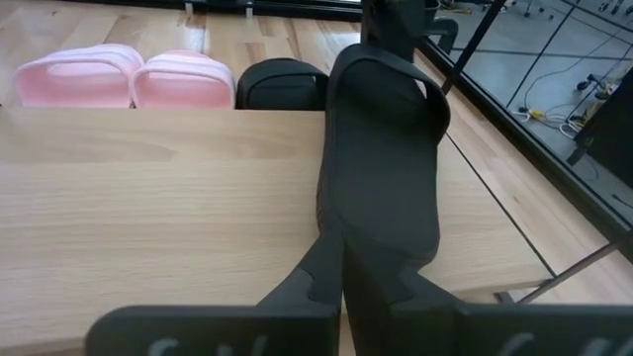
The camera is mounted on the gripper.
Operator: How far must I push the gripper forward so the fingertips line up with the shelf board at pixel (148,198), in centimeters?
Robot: 10.7 cm.
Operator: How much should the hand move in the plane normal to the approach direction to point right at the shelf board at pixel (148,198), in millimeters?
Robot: Left: 124 mm / down: 31 mm.
